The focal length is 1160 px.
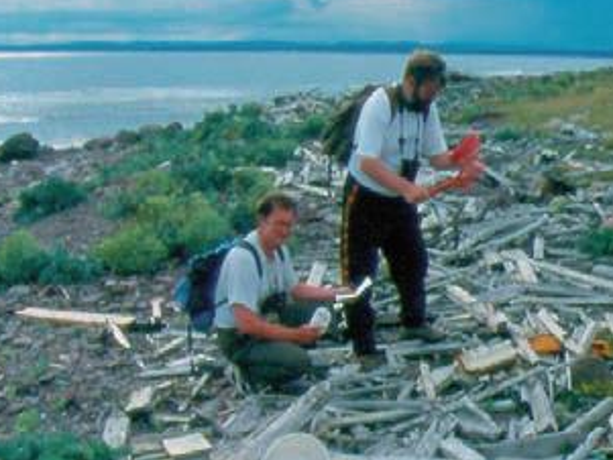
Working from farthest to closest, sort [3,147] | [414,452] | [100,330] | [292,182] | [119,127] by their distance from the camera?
[119,127] → [3,147] → [292,182] → [100,330] → [414,452]

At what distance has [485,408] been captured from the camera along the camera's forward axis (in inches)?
369

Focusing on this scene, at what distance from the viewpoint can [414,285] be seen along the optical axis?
1054 cm

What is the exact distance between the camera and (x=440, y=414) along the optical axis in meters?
9.24

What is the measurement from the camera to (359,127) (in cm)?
944

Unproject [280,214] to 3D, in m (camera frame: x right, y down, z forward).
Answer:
(-0.21, -0.12, 9.08)

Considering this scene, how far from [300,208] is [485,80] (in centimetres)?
3522

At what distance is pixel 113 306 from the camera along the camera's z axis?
45.3ft

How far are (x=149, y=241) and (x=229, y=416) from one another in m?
5.98

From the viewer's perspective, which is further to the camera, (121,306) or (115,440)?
(121,306)

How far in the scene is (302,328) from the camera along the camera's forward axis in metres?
9.45

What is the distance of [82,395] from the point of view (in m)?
10.6

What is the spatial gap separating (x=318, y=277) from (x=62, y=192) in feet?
31.5

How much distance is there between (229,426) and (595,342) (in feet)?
11.5

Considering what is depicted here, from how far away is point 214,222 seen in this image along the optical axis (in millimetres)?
16208

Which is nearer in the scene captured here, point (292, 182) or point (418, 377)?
point (418, 377)

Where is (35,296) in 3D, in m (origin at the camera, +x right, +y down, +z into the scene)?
(-3.40, 0.83, 14.57)

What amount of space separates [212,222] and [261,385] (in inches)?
255

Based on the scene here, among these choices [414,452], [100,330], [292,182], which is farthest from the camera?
[292,182]

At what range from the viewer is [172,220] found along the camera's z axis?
53.9 ft

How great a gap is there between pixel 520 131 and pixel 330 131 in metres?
18.4

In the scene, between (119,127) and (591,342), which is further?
(119,127)

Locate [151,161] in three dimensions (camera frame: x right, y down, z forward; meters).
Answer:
(-3.66, -1.60, 27.69)
